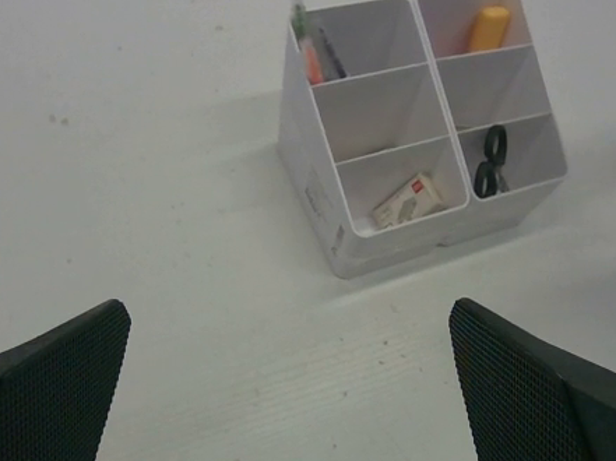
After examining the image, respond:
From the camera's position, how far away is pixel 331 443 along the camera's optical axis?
0.360 m

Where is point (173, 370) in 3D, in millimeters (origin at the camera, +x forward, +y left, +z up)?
(371, 92, -96)

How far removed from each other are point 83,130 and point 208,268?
0.167 metres

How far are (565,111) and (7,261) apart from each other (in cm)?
52.6

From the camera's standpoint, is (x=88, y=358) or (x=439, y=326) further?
(x=439, y=326)

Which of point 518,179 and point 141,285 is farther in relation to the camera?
point 518,179

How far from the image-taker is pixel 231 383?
1.220ft

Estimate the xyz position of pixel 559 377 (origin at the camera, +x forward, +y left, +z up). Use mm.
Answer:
(91, -43, -25)

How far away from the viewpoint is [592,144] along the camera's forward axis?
0.536 m

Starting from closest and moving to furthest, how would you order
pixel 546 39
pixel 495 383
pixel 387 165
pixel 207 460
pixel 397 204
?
1. pixel 495 383
2. pixel 207 460
3. pixel 387 165
4. pixel 397 204
5. pixel 546 39

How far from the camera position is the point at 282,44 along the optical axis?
0.546 meters

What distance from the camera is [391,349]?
0.400 m

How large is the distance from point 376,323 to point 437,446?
96mm

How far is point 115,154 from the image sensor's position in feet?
1.486

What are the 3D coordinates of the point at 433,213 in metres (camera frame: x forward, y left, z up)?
(0.412, -0.095, 0.013)

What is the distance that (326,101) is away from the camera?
0.383m

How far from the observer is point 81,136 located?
457 millimetres

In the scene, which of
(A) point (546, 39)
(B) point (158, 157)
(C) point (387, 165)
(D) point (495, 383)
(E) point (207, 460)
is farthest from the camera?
(A) point (546, 39)

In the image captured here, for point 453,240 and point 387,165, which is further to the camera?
point 453,240

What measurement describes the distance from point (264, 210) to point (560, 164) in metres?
0.235

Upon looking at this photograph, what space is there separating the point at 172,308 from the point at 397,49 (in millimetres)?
257

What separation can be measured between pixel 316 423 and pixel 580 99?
43.5cm

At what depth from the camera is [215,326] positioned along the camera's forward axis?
39.0 cm
